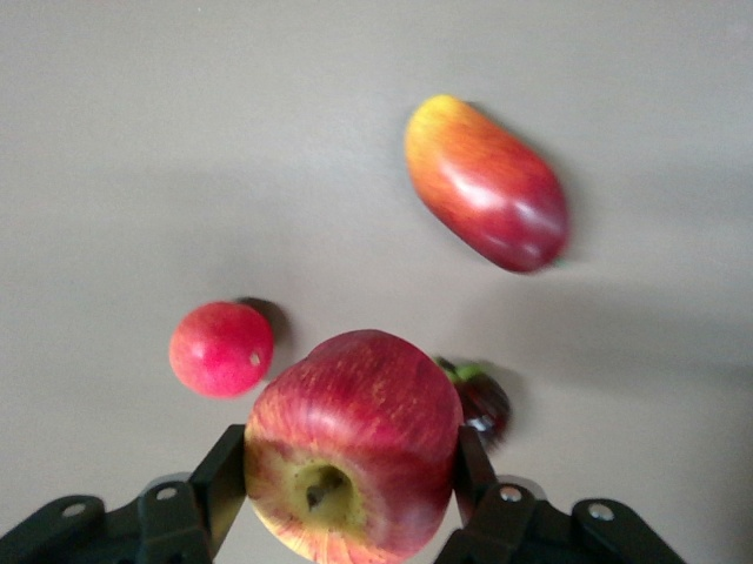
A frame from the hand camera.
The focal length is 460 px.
What's the end-to-end length of the red-yellow oblong fruit @ (486, 182)? A rough figure will do. Tell me briefly.
=> 5 in or so.
What's the distance between the red-yellow oblong fruit @ (486, 182) and the small round red fruit @ (220, 349)? A rough figure will do. Tell me briefly.
=> 9 in or so.
Say how far the red apple @ (353, 458) is from the small dark red fruit @ (485, 402). A rough figure will do. Tell me briefly.
=> The distance is about 7 in.
Which sits closer to the camera, the small round red fruit @ (220, 349) or the red apple @ (353, 458), in this frame? Tell me briefly.
=> Closer: the red apple
